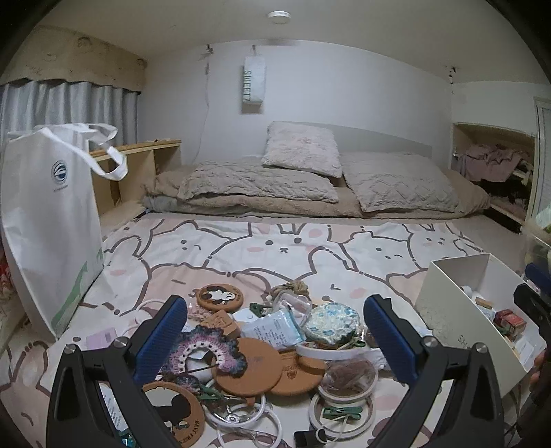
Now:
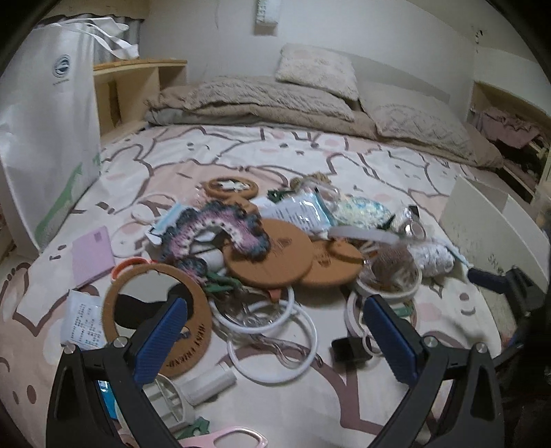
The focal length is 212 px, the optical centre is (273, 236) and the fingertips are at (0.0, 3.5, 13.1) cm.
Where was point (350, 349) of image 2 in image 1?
[305, 440]
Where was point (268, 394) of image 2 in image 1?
out of view
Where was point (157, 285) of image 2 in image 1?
[163, 396]
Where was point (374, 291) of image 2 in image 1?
[332, 396]
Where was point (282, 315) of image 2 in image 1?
[257, 413]
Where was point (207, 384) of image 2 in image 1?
out of view
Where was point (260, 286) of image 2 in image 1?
[239, 395]
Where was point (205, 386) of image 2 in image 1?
out of view
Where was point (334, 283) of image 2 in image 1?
[298, 391]
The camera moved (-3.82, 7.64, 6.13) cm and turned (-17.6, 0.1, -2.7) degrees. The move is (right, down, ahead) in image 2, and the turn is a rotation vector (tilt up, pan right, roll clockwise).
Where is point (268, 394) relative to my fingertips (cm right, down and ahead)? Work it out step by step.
In image 1: out of view, so can't triangulate
Depth: about 13.8 cm
Right of the camera: about -0.4 cm
Down from the camera: about 12.9 cm
Offset = (right, down, depth) - fingertips = (-0.4, 12.9, 13.8) - (0.0, 3.5, 13.1) = (-0.4, 9.4, 0.7) cm
Between the fingers? no
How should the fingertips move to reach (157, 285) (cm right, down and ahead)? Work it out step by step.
In image 1: (163, 396)
Lens distortion: too large to triangulate
Depth: about 14.4 cm
Right of the camera: about -9.1 cm
Down from the camera: about 3.9 cm
Offset = (right, down, depth) - fingertips = (-9.1, 3.9, 14.4) - (0.0, 3.5, 13.1) = (-9.1, 0.4, 1.3) cm
Between the fingers? no
